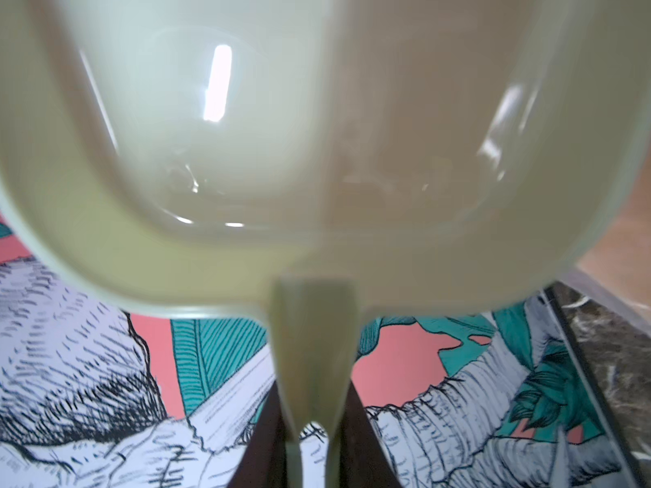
How much distance separates the camera from the point at (68,436)? Use mm.
Answer:
303
What's the spatial distance between the point at (572,450) and the point at (154,334)? Use mm.
Answer:
583
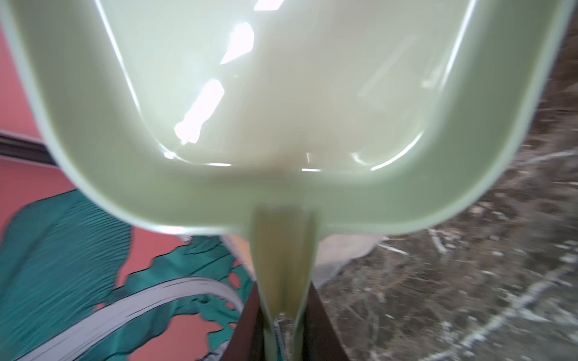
How much distance separates the camera from the point at (444,341)? Use mm.
Answer:
309
What's the spatial distance between the point at (169,55) and the point at (183,330)? Use mm.
Answer:
548
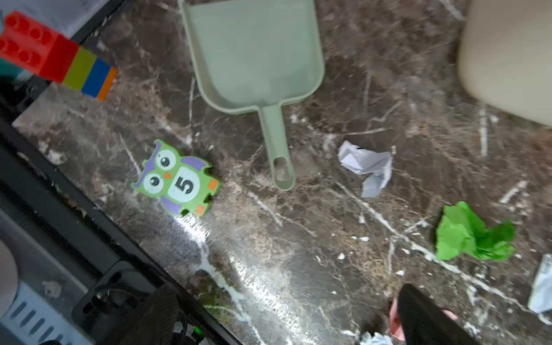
How much distance separates the camera from the point at (135,84)? Use mm.
Answer:
233
What's the spatial distance between the point at (374,109) and the point at (338,237)? Use mm.
Answer:
135
